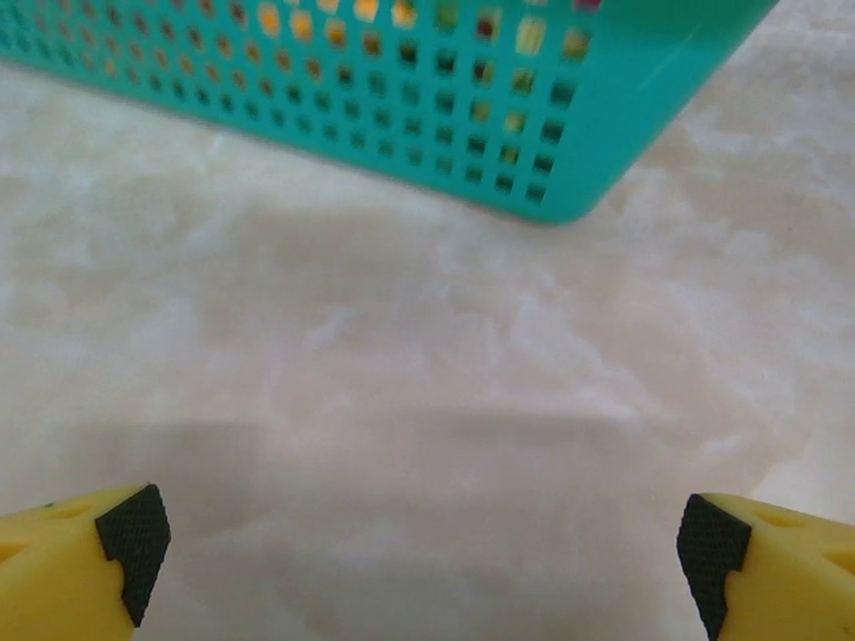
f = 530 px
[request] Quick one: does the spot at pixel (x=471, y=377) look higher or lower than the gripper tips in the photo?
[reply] Higher
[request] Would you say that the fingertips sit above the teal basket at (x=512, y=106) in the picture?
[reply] No
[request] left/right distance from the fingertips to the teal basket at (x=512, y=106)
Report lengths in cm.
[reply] Right: 2.4 cm
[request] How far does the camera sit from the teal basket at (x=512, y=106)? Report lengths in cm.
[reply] 14.4 cm
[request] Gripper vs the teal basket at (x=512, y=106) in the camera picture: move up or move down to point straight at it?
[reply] Up
